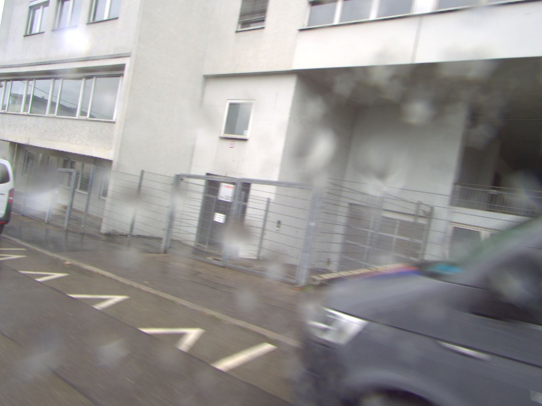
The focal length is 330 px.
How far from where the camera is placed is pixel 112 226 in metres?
12.9

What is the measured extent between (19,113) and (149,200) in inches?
581

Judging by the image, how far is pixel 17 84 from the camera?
21017 millimetres

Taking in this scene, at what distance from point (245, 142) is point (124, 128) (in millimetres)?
4460

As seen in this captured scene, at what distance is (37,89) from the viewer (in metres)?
20.4

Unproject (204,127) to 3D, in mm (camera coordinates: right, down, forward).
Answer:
(-2787, -3056, 14346)

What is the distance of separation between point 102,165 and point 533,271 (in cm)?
1870

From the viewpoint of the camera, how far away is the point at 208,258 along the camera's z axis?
8.64 metres

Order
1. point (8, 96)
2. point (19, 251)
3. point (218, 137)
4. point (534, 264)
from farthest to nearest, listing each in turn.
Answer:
point (8, 96), point (218, 137), point (19, 251), point (534, 264)

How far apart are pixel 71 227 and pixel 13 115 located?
11.8 metres

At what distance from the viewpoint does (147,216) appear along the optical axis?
13.6 meters

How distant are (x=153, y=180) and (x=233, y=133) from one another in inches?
146

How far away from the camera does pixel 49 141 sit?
1659 cm

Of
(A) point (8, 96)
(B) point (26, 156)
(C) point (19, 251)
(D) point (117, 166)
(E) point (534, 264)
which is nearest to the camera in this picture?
(E) point (534, 264)

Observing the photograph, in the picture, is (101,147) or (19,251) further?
(101,147)

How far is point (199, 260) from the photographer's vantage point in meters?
8.51

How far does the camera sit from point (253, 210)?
487 inches

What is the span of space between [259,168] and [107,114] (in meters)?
15.2

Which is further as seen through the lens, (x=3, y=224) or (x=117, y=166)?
(x=117, y=166)

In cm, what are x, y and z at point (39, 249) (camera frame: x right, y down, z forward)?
(-524, 102, 782)

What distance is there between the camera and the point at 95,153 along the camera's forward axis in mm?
13622

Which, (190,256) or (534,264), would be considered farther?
(190,256)

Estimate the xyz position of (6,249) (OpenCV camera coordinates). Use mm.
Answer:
(-5644, 969, 7400)
